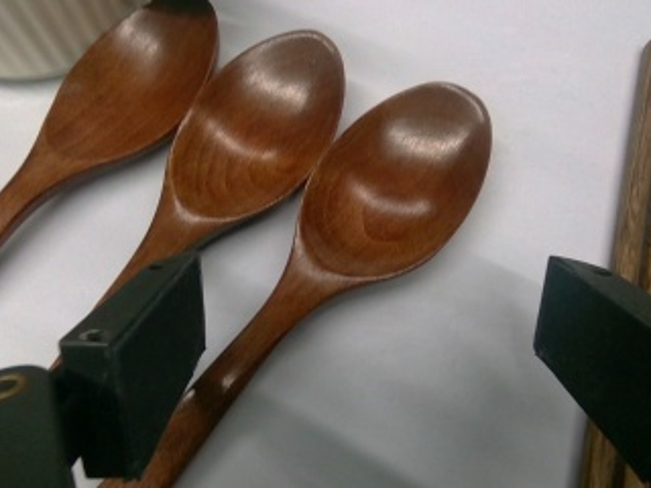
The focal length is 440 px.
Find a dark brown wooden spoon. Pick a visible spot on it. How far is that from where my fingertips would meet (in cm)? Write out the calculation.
Where the fingertips would meet: pixel (362, 269), depth ≈ 11.2 cm
Dark brown wooden spoon: pixel (395, 184), depth ≈ 12.2 cm
Forward = object depth - fingertip depth = 12.2 - 11.2 = 1.0 cm
Right of the fingertips ≈ 1.0 cm
Down from the fingertips ≈ -2.3 cm
Distance = √(forward² + right² + down²) = √(1.0² + 1.0² + (-2.3)²) = 2.7 cm
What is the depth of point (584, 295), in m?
0.08
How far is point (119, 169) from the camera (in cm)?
13.4
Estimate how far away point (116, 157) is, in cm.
12.7
